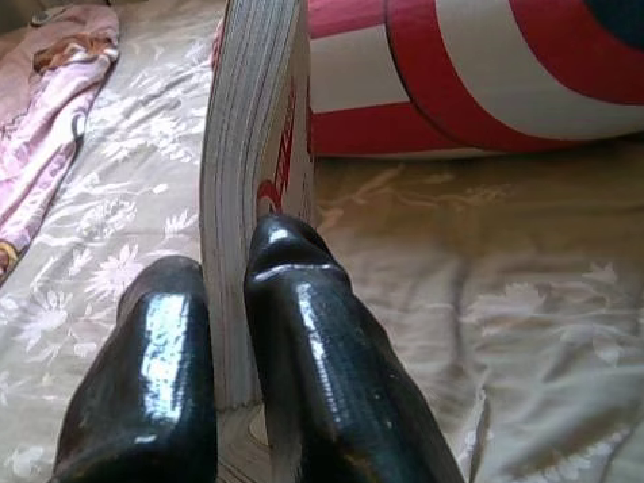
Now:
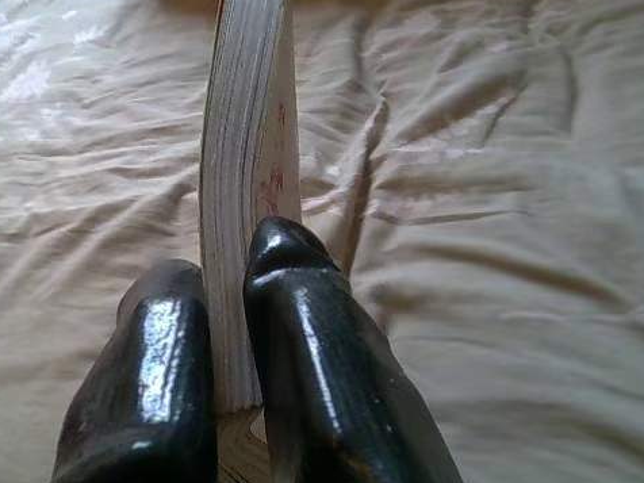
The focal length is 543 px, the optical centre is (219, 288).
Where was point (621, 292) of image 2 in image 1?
out of view
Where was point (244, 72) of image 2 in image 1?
moved
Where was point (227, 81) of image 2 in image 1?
moved
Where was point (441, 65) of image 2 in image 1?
[546, 368]
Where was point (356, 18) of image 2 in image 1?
[454, 273]
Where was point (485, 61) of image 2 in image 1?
[593, 374]
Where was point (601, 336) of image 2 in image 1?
out of view
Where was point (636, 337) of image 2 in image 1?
out of view
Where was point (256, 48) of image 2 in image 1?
moved
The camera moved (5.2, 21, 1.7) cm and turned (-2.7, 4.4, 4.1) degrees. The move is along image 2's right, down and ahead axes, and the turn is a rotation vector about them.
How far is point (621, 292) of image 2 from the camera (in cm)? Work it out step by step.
In image 1: out of view, so can't triangulate
Estimated depth ≈ 27.5 cm
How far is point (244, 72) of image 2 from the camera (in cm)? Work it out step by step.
In image 1: it moved, so can't triangulate
Estimated depth ≈ 9.4 cm
